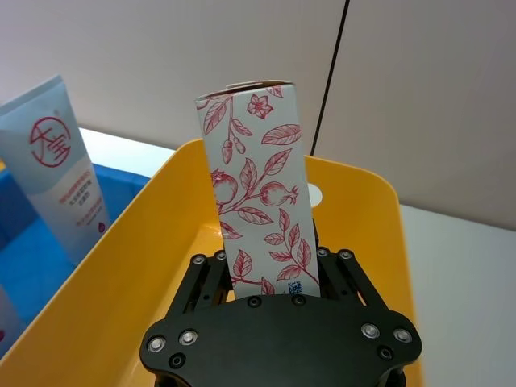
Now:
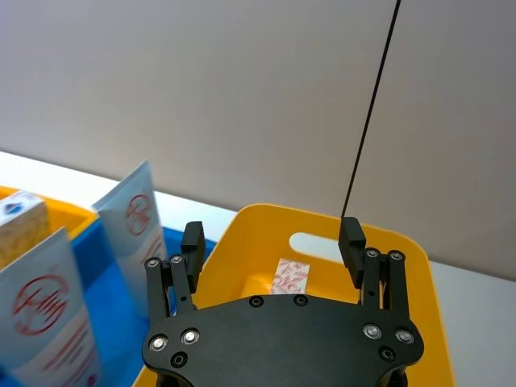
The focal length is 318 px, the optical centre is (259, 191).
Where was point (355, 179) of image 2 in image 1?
[324, 114]
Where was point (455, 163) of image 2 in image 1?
[434, 91]
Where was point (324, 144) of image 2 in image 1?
[289, 73]
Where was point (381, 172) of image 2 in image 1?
[353, 105]
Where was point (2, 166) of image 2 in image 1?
out of view
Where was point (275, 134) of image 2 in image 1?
[233, 62]
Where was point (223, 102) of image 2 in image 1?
[172, 24]
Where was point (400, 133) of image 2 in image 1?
[373, 56]
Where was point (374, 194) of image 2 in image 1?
[345, 131]
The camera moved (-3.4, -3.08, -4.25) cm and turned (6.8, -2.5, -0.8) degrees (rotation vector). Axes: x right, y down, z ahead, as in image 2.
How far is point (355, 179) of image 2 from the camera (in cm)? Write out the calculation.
Same point in image 1: (324, 114)
Lens distortion: small
With the camera's turn undone = (324, 114) rotated by (-6.8, 2.5, 0.8) degrees = (338, 153)
Shift in y = 153 - 179 = -26 px
Pixels from centre = 153 - 191 = -38 px
Depth = (focal length · move down - pixels from centre · move ahead) / shift = (318 · (-3.08) - (-38) · (-4.25)) / (-26) = (-979.44 - 161.5) / (-26) = -1140.94 / (-26) = 43.9 cm
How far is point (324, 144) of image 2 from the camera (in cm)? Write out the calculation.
Same point in image 1: (289, 73)
Lens distortion: small
With the camera's turn undone = (289, 73) rotated by (-6.8, 2.5, 0.8) degrees = (303, 114)
Shift in y = 114 - 144 = -30 px
Pixels from centre = 114 - 191 = -77 px
Depth = (focal length · move down - pixels from centre · move ahead) / shift = (318 · (-3.08) - (-77) · (-4.25)) / (-30) = (-979.44 - 327.25) / (-30) = -1306.69 / (-30) = 43.6 cm
